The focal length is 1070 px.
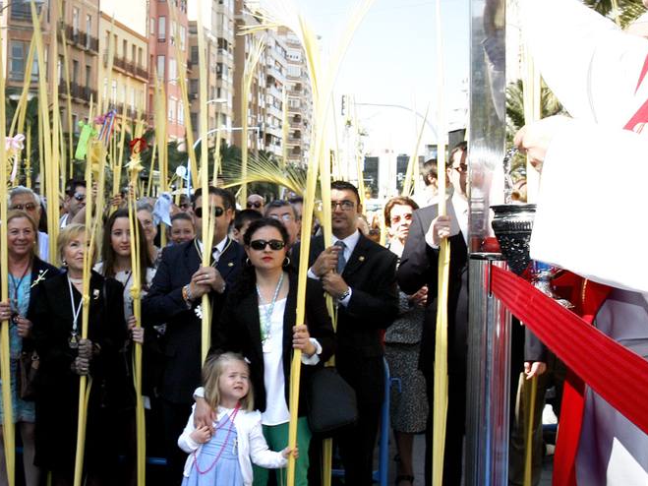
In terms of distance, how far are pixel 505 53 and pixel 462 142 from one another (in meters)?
3.09

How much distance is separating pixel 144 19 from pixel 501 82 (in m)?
67.2

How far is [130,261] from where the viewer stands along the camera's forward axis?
6.11m

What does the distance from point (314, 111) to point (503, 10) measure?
233 centimetres

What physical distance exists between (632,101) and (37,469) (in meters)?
4.47

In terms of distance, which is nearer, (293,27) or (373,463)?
(293,27)

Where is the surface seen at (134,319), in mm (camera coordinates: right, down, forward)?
(-995, 402, 5535)

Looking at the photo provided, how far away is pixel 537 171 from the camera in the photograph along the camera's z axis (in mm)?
2306

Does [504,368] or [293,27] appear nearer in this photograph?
[504,368]

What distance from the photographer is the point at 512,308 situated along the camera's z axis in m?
1.95

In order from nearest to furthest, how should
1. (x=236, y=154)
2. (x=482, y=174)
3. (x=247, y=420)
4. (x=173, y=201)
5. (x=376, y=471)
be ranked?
1. (x=482, y=174)
2. (x=247, y=420)
3. (x=376, y=471)
4. (x=173, y=201)
5. (x=236, y=154)

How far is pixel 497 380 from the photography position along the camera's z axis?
1971 mm

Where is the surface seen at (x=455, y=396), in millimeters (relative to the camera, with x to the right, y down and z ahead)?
(633, 755, 5419)

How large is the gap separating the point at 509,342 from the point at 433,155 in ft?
27.5

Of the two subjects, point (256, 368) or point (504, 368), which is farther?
point (256, 368)

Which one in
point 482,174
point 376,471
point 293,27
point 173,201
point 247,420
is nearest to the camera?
point 482,174

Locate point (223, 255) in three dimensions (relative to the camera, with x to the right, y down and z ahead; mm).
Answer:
(-552, 68, 5847)

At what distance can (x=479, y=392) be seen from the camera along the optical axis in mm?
2051

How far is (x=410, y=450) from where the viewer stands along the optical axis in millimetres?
6423

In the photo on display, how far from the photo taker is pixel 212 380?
4962mm

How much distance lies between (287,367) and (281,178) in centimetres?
97

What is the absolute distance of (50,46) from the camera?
5351 millimetres

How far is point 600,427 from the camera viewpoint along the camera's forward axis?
1.88 meters
